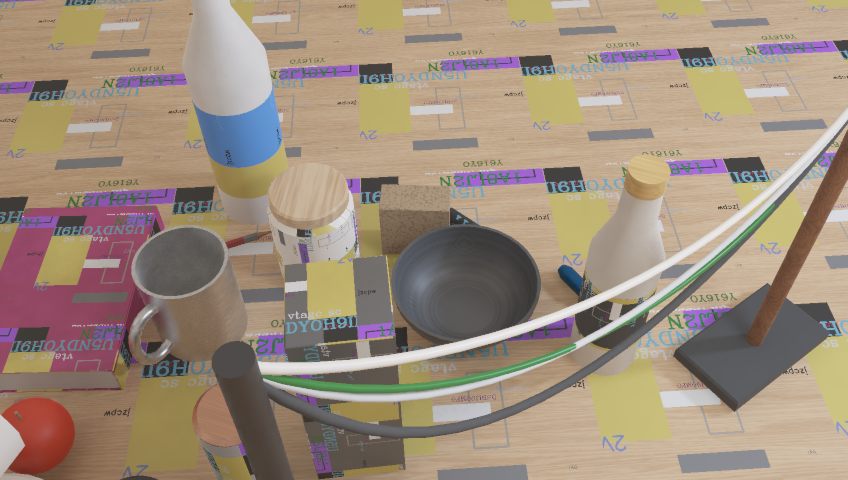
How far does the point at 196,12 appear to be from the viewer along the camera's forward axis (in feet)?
2.33

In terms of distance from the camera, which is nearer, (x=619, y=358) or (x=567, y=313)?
(x=567, y=313)

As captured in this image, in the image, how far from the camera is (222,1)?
2.317 ft

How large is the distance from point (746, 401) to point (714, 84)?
444 mm

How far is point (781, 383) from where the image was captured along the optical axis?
0.74 m

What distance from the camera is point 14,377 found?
0.73 m

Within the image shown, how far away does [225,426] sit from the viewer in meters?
0.58

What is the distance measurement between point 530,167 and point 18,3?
75.7 centimetres

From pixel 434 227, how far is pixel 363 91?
27.8 cm

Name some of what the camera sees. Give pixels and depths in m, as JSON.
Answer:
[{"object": "mug", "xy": [195, 312], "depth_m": 0.714}, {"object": "book", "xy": [71, 297], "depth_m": 0.778}]

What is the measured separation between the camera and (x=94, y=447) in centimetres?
71.4

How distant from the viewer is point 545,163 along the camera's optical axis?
93.1 cm

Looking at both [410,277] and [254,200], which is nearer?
[410,277]

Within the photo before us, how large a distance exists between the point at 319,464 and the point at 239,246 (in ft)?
0.91

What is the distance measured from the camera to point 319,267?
585 millimetres

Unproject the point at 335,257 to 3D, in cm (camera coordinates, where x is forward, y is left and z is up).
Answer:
(77.8, 8.3, -1.6)

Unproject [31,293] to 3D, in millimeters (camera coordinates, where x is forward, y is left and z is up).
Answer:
(782, 368, -50)

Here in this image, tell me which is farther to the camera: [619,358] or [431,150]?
[431,150]
